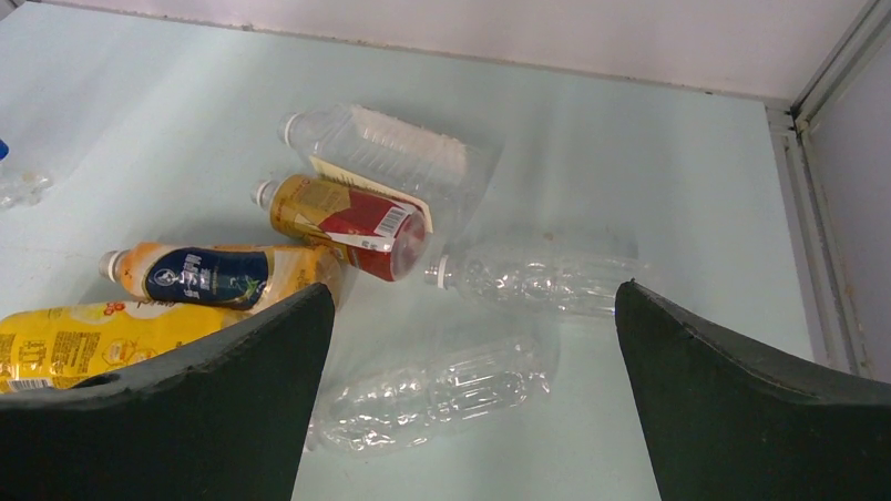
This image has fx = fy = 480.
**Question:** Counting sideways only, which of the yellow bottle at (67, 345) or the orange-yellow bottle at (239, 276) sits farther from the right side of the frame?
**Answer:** the yellow bottle

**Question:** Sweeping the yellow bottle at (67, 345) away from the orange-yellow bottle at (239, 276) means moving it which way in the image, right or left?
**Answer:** left

